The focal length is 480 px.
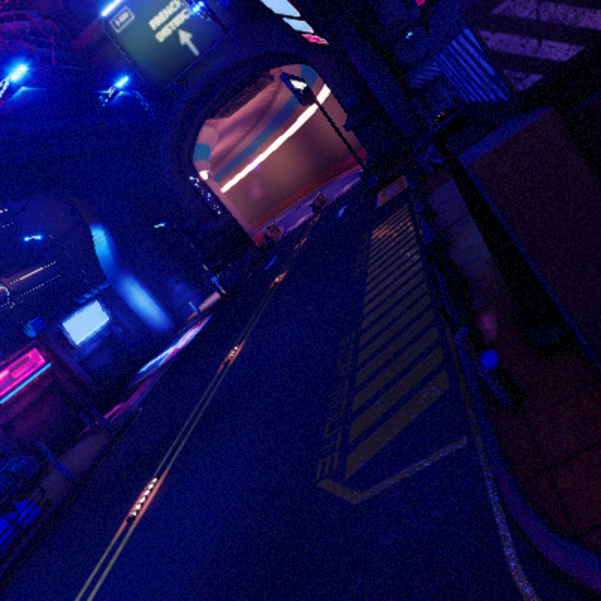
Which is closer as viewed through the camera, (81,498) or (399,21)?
(81,498)

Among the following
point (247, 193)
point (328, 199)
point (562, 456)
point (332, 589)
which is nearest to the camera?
point (562, 456)

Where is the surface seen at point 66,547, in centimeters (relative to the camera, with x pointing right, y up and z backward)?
(-519, -551, -1232)

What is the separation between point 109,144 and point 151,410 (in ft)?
60.2

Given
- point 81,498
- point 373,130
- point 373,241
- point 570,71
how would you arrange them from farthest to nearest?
1. point 373,130
2. point 373,241
3. point 81,498
4. point 570,71

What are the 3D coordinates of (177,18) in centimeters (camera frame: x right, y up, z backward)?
(-765, 1786, -2946)

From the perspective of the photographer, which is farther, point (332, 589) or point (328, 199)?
point (328, 199)

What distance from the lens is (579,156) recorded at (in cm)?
324

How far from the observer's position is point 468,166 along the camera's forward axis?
3.44 metres

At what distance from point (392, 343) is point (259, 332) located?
8622 mm

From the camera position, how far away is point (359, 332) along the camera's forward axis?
10.7 m

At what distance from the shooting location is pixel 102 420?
18409 mm

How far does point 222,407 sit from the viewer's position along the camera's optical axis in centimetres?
1303

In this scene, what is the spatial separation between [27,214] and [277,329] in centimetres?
2773

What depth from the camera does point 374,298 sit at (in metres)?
11.9

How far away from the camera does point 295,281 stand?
20394 mm

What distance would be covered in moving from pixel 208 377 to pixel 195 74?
23120 mm

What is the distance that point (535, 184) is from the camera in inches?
133

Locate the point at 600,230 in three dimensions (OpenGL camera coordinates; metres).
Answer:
(2.33, 0.54, -3.42)

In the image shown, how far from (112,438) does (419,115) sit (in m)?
22.7

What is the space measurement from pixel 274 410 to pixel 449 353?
4.39 meters

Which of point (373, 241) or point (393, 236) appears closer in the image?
point (393, 236)

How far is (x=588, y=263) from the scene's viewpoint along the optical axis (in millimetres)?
3537
